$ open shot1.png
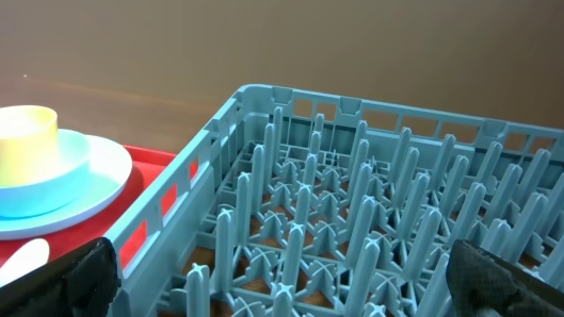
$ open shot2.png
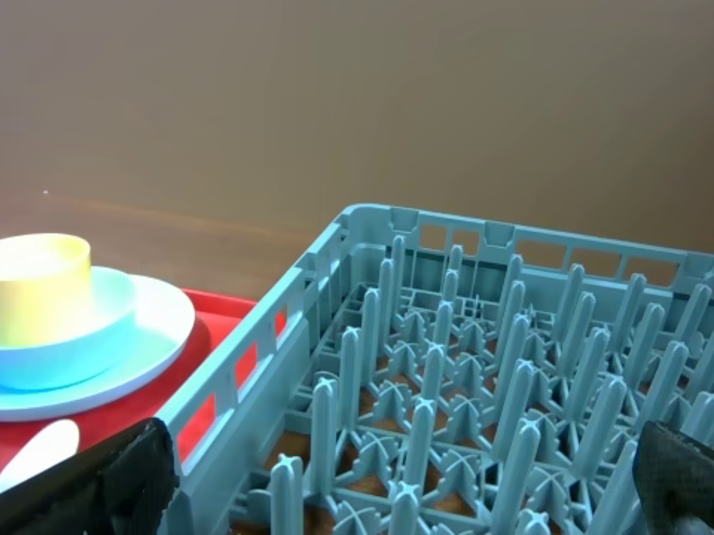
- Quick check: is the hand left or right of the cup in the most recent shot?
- right
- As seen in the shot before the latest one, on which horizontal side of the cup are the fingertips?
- right
